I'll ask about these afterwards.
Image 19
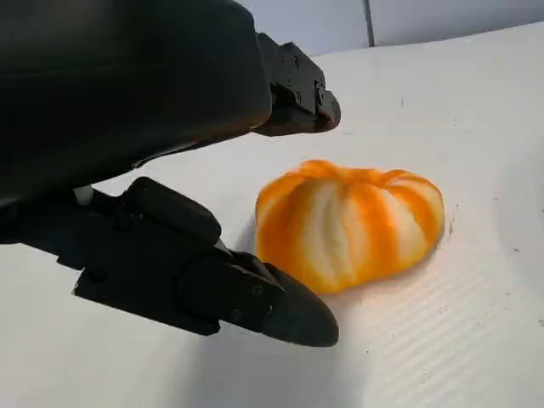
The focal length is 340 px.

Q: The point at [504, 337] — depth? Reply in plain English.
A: The z-distance from the camera to the point at [504, 337] is 148 mm.
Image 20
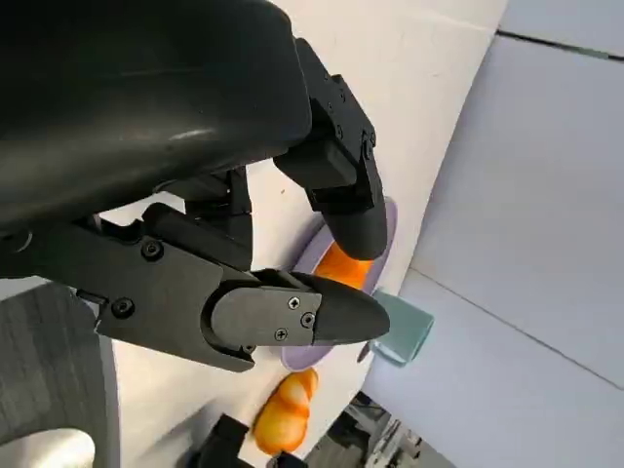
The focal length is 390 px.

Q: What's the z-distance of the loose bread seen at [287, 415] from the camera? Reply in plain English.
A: The loose bread seen at [287, 415] sits 423 mm from the camera.
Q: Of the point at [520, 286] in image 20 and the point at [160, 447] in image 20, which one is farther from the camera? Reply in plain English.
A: Comparing the point at [160, 447] in image 20 with the point at [520, 286] in image 20, the object at greater depth is the point at [520, 286] in image 20.
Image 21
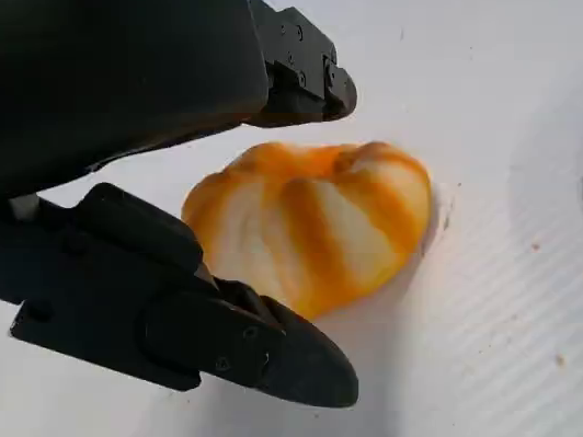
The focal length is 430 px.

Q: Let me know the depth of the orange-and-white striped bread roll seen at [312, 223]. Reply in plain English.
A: The orange-and-white striped bread roll seen at [312, 223] sits 153 mm from the camera.
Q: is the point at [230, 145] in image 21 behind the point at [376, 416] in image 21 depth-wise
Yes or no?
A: yes
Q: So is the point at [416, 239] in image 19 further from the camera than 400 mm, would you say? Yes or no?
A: no
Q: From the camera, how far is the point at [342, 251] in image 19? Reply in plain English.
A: The point at [342, 251] in image 19 has a depth from the camera of 171 mm.
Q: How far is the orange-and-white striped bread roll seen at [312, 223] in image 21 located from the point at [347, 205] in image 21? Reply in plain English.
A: Measured point to point, the orange-and-white striped bread roll seen at [312, 223] in image 21 and the point at [347, 205] in image 21 are 15 mm apart.
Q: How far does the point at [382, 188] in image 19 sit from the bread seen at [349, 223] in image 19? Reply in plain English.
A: As the crow flies, the bread seen at [349, 223] in image 19 to the point at [382, 188] in image 19 is 30 mm.
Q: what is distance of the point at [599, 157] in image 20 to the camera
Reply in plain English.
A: The picture puts the point at [599, 157] in image 20 at a depth of 468 mm.
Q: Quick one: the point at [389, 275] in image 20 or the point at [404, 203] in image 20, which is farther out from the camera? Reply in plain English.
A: Of the point at [404, 203] in image 20 and the point at [389, 275] in image 20, the one sitting further away is the point at [389, 275] in image 20.
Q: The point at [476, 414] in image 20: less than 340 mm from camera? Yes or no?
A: no
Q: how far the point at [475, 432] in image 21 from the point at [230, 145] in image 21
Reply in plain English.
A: The direct distance between the point at [475, 432] in image 21 and the point at [230, 145] in image 21 works out to 233 mm.
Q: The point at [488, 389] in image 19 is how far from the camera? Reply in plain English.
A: As far as I can tell, the point at [488, 389] in image 19 is 137 mm from the camera.
